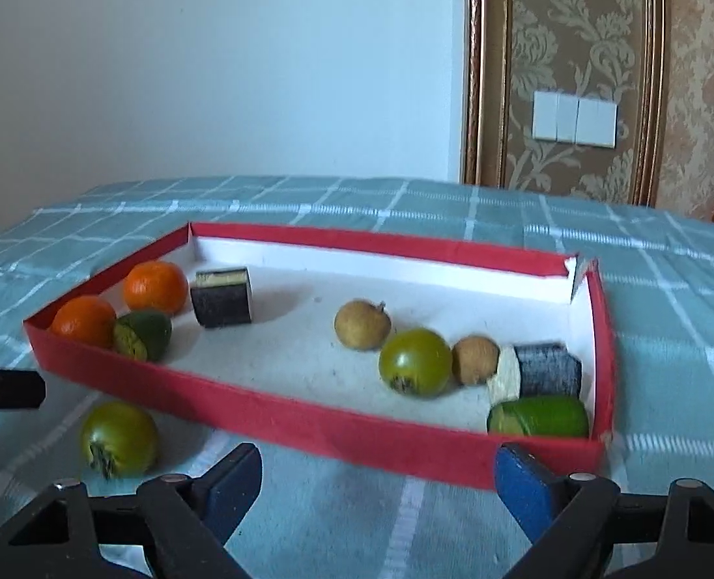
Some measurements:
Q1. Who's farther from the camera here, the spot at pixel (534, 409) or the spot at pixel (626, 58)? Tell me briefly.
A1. the spot at pixel (626, 58)

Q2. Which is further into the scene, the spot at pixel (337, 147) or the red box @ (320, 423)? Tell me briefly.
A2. The spot at pixel (337, 147) is more distant.

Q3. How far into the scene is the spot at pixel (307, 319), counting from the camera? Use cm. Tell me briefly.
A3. Roughly 30.4 cm from the viewpoint.

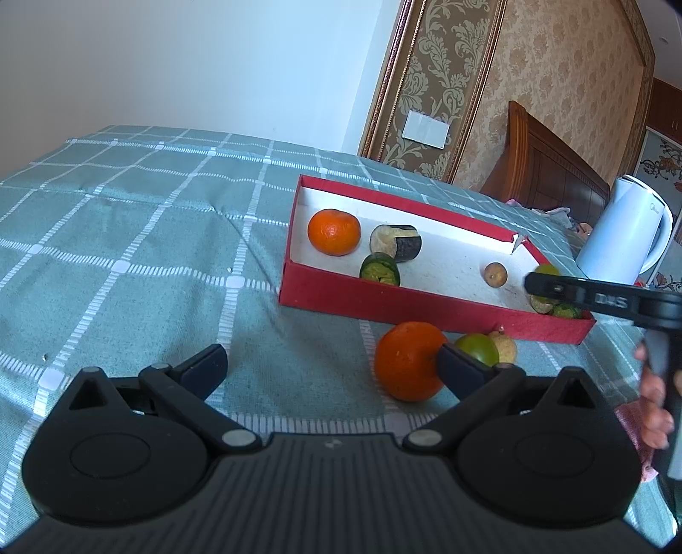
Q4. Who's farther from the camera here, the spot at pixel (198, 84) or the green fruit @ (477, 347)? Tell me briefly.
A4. the spot at pixel (198, 84)

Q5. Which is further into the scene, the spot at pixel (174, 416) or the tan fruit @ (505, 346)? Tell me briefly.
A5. The tan fruit @ (505, 346) is more distant.

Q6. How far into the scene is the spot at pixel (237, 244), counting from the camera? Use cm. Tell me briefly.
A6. Roughly 25.3 cm from the viewpoint.

